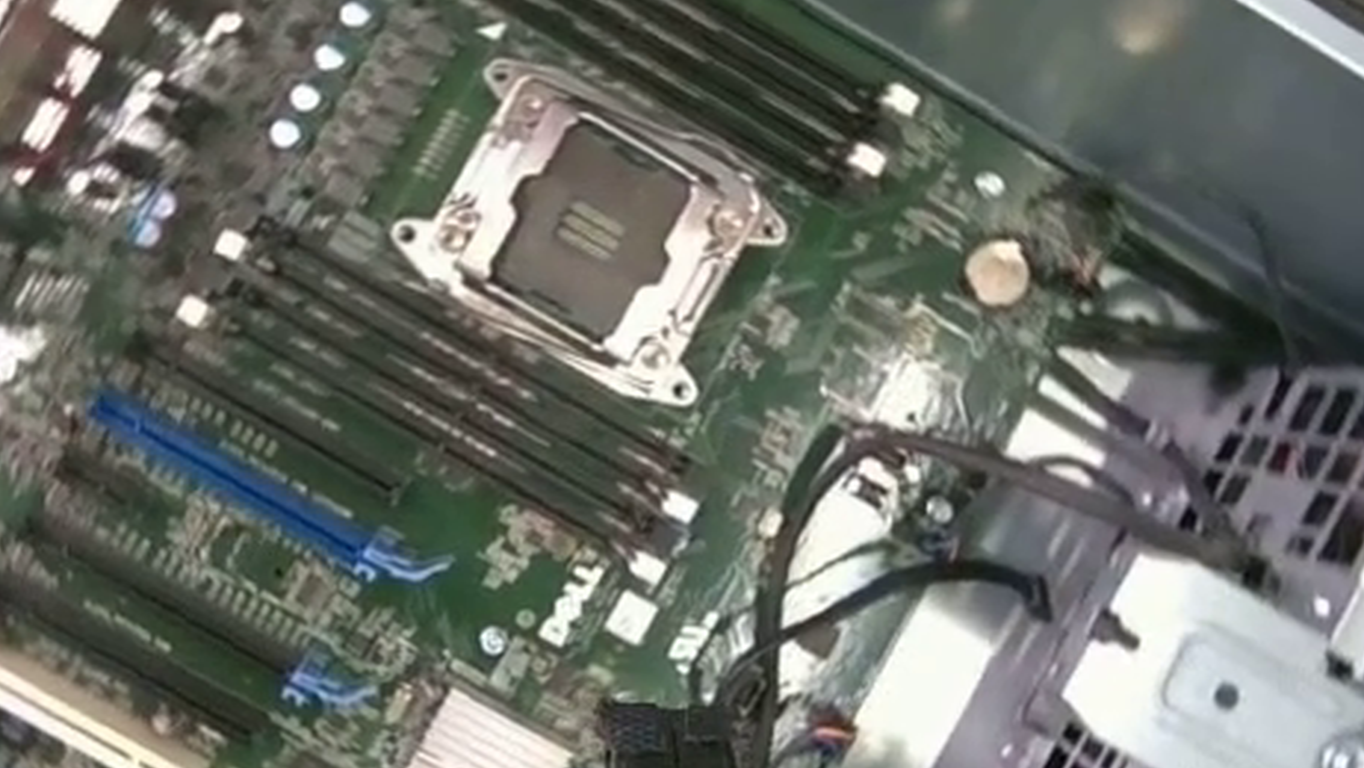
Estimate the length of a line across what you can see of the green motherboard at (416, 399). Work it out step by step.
Real span ≈ 24.0 cm
Opposite edges: (45, 203), (753, 577)
Apparent span = sqrt((753 - 45)^2 + (577 - 203)^2) = 801 px
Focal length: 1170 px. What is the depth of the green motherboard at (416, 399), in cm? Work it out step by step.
Depth = focal length * real span / apparent span = 1170 * 24.0 / 801 = 35.1 cm
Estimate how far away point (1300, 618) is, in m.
0.293
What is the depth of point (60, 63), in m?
0.330
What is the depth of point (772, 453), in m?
0.355
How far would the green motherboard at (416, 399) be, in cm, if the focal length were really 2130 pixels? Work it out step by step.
Depth = focal length * real span / apparent span = 2130 * 24.0 / 801 = 63.8 cm
